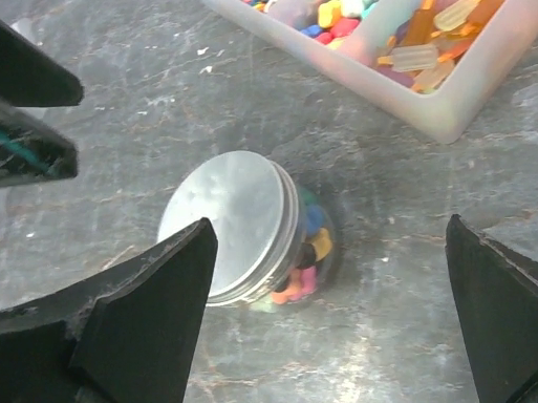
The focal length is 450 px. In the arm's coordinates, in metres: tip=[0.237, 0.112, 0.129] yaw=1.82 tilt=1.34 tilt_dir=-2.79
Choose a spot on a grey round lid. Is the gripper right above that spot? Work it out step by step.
Grey round lid: pixel (230, 192)
Going straight down, the gripper lands at: (419, 292)
Error right in the image ≈ -0.082 m
Error up in the image ≈ 0.047 m
Image right, in the arm's axes = (cos(yaw), sin(yaw)) = (cos(1.82), sin(1.82)) = (-0.247, 0.969)
Image up, in the arm's axes = (-sin(yaw), cos(yaw)) = (-0.969, -0.247)
Move = error right * image right + error up * image up = -0.082 * (-0.247, 0.969) + 0.047 * (-0.969, -0.247) = (-0.025, -0.091) m
New position = tip + move = (0.237, 0.112) + (-0.025, -0.091) = (0.212, 0.021) m
Length of the move = sqrt((-0.025)^2 + (-0.091)^2) = 0.094 m
Lined up (within 0.02 m)? 0.094 >= 0.02, so no
